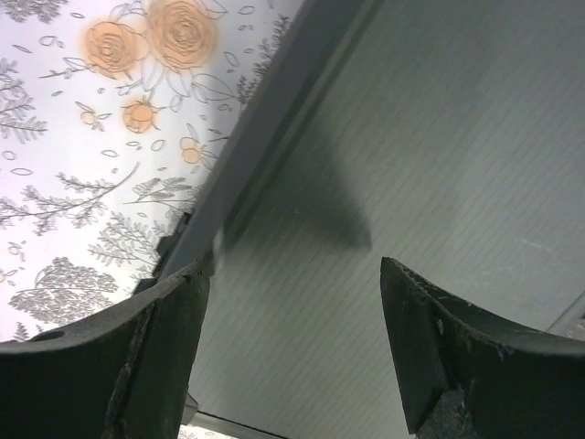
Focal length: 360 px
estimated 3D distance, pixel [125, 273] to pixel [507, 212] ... 0.245 m.
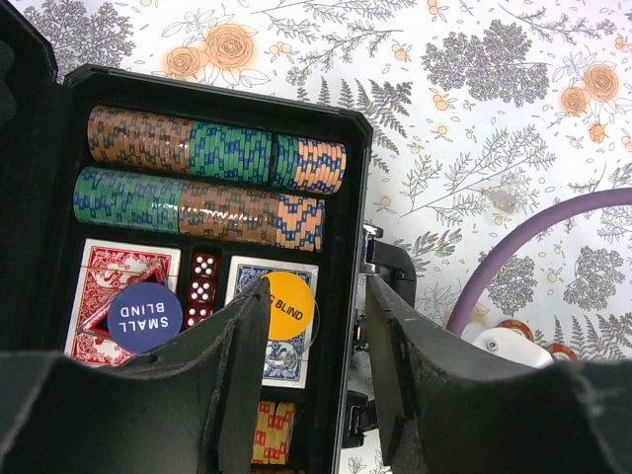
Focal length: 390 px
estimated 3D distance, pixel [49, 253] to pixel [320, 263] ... 0.182 m.
